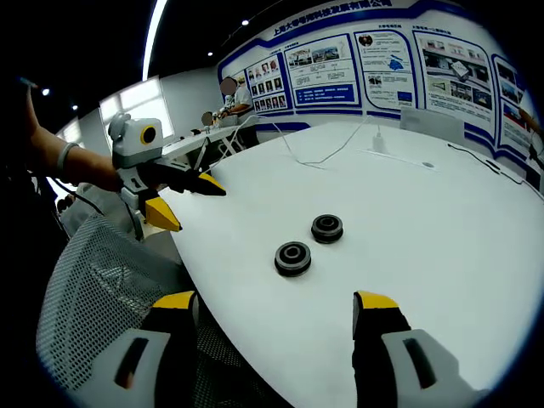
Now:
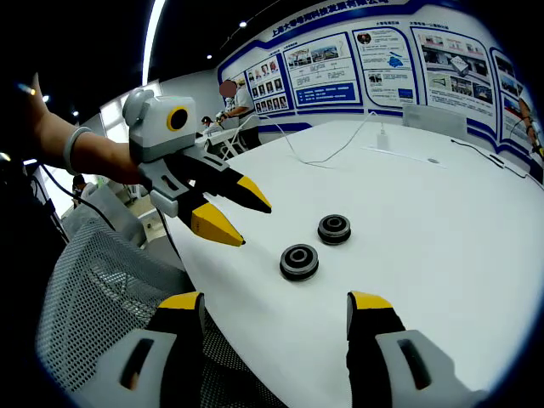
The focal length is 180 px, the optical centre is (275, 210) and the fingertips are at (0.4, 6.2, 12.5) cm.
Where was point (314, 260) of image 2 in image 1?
[307, 257]
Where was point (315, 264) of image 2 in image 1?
[308, 261]
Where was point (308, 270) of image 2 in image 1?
[301, 266]
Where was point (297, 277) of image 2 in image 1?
[290, 273]
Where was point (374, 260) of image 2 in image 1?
[365, 259]
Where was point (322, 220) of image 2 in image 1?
[315, 219]
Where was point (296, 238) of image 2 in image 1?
[290, 235]
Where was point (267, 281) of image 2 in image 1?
[262, 276]
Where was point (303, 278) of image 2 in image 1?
[296, 273]
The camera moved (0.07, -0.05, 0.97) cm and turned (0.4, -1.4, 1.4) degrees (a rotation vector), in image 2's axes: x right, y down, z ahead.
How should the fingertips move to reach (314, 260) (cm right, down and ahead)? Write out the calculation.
Same point in image 1: (307, 257)
Lens distortion: small
Without the rotation = (307, 257) rotated by (-0.4, 1.4, -1.4) degrees = (313, 258)
Shift in y = 258 - 260 = -2 px, too small to triangulate
Depth: about 18.6 cm
Right of the camera: about 4.3 cm
Down from the camera: about 5.4 cm
From the fingertips = (right, down, depth) - fingertips = (4.3, 5.4, 18.6) - (0.4, 6.2, 12.5) = (3.9, -0.8, 6.1) cm
Is that point where the fingertips would close? no
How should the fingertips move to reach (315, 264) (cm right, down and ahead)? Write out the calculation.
Same point in image 1: (308, 261)
Lens distortion: small
Without the rotation = (308, 261) rotated by (-0.4, 1.4, -1.4) degrees = (314, 262)
Shift in y = 262 - 264 = -2 px, too small to triangulate
Depth: about 18.5 cm
Right of the camera: about 4.4 cm
Down from the camera: about 5.8 cm
From the fingertips = (right, down, depth) - fingertips = (4.4, 5.8, 18.5) - (0.4, 6.2, 12.5) = (4.0, -0.4, 6.0) cm
Is that point where the fingertips would close? no
